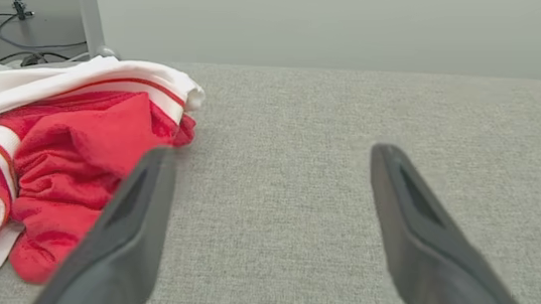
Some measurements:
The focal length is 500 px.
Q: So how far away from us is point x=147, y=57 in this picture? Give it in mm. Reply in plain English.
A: Point x=147, y=57 lies at roughly 691 mm from the camera.
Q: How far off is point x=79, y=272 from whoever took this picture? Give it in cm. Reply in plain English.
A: Point x=79, y=272 appears at a camera distance of 7.6 cm.
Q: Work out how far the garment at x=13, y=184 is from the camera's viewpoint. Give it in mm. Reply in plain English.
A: The camera is separated from the garment at x=13, y=184 by 253 mm.
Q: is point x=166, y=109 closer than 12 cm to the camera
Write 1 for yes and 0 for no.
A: 0
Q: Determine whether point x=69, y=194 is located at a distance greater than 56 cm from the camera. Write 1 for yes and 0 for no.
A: 0
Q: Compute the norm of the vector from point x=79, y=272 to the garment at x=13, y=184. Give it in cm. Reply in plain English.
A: Measured point to point, point x=79, y=272 and the garment at x=13, y=184 are 20.5 cm apart.
